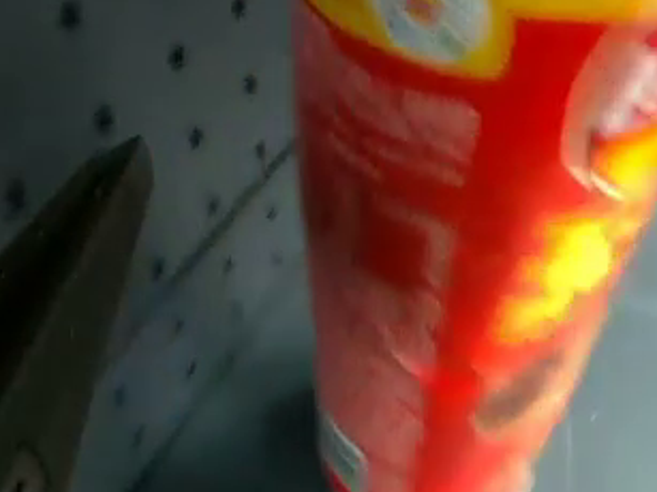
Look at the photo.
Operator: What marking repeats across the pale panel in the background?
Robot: Small dark dots
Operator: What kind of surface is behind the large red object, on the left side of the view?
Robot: A pale, dotted panel
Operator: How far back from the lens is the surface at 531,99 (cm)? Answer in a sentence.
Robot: From where the picture was taken, the surface at 531,99 is about 8.3 centimetres away.
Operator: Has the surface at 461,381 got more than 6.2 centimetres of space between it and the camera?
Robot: Yes
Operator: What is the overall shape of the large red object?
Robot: A cylinder
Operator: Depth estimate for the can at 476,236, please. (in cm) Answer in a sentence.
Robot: Seen from the camera, the can at 476,236 lies at a depth of 10.4 centimetres.
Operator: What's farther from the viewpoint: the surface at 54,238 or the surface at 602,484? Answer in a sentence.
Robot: Of the surface at 54,238 and the surface at 602,484, the one farther from the camera is the surface at 602,484.
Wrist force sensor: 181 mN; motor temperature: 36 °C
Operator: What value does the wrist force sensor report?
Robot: The wrist force sensor reports 181 mN.
